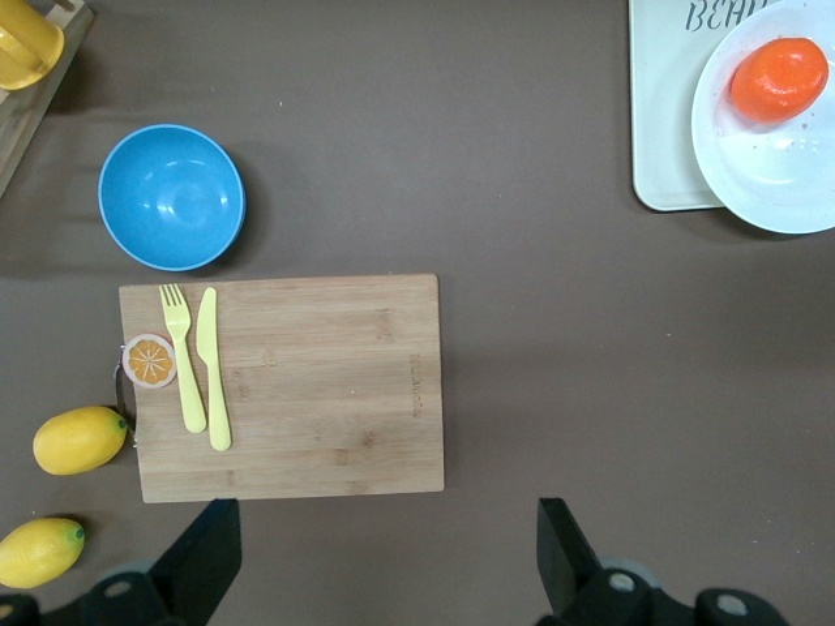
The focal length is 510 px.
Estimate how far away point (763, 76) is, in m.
0.481
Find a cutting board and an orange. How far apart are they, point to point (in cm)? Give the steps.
Cutting board: pixel (332, 359), depth ≈ 53.3 cm
Orange: pixel (778, 81), depth ≈ 47.8 cm
Difference across the image ≈ 51.1 cm
Depth difference = 53.3 − 47.8 = 5.5 cm
Straight-line distance = √(difference across the image² + depth difference²) = √(51.1² + 5.5²) = 51.4 cm
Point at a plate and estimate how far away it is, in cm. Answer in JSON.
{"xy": [770, 172], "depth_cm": 53.4}
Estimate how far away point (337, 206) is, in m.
0.528
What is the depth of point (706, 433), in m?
0.568
